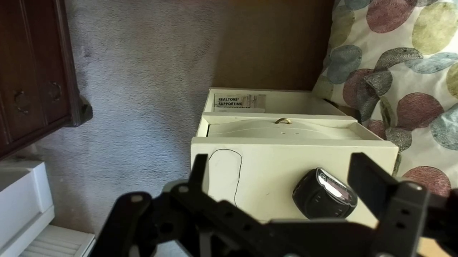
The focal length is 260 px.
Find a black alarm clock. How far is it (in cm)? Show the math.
Pixel: (325, 199)
Edges: (299, 181), (347, 216)
Size in pixels = √((347 − 299)² + (216 − 181)²) = 59 px
True size ≈ 12.4 cm
Distance = focal length × true size / size in pixels = 260 × 12.4 / 59 = 54.6 cm
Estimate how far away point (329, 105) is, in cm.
94.9
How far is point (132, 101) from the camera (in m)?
1.238
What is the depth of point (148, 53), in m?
1.166
